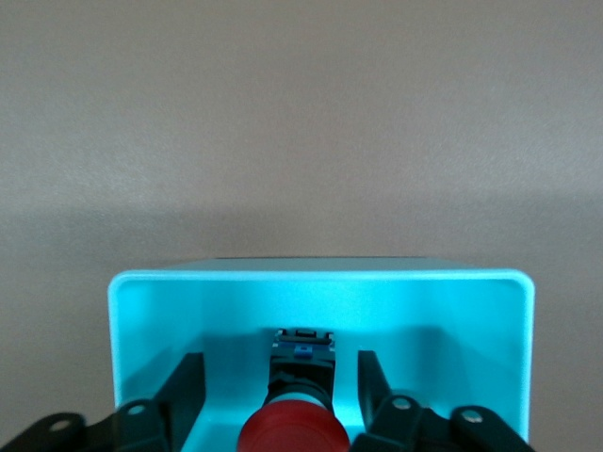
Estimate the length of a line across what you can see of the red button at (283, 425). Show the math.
Physical size ≈ 3.2 cm
Edges: (244, 425), (341, 425)
Size in the image = 341 - 244 = 97 px
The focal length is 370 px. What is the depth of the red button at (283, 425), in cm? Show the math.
Depth = focal length × physical size / size in the image = 370 × 3.2 / 97 = 12.2 cm
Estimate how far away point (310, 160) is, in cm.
18.7
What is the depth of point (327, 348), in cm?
17.4
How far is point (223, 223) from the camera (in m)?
0.191
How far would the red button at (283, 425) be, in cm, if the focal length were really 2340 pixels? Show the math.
Depth = focal length × physical size / size in the image = 2340 × 3.2 / 97 = 77.2 cm
